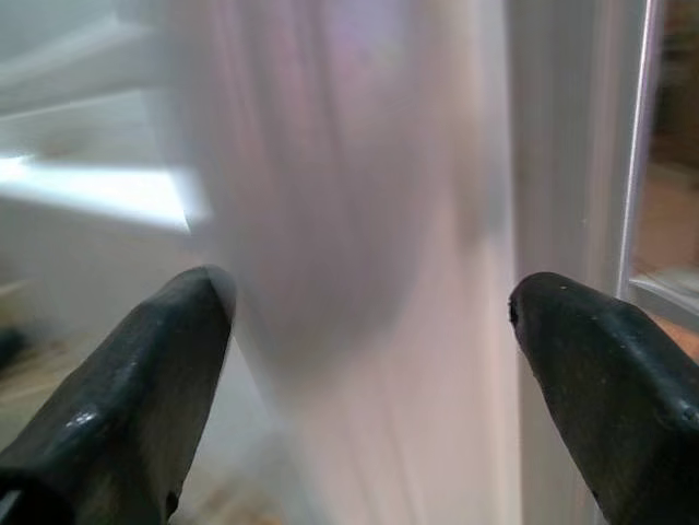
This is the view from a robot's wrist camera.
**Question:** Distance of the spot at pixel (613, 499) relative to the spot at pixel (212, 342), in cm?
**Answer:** 6.6cm

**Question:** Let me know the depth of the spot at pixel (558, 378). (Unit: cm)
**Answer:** 7.1cm

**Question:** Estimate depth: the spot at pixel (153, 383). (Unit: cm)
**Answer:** 7.0cm

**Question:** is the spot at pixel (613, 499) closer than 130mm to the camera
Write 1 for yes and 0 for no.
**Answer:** 1

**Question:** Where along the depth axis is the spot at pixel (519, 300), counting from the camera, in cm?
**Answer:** 8.0cm

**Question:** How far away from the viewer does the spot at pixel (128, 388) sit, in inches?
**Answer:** 2.5in

